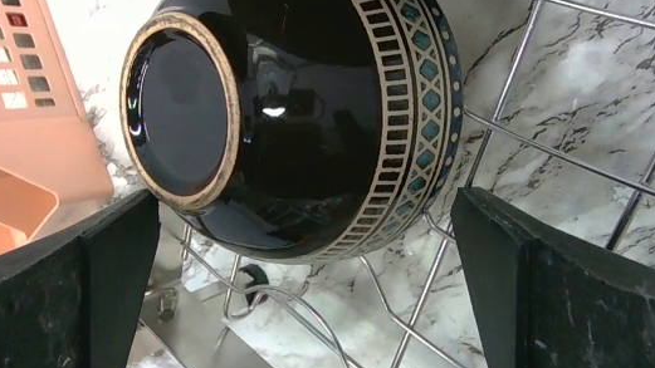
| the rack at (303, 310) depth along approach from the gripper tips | 0.6 in |
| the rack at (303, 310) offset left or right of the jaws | 0.3 in to the left |
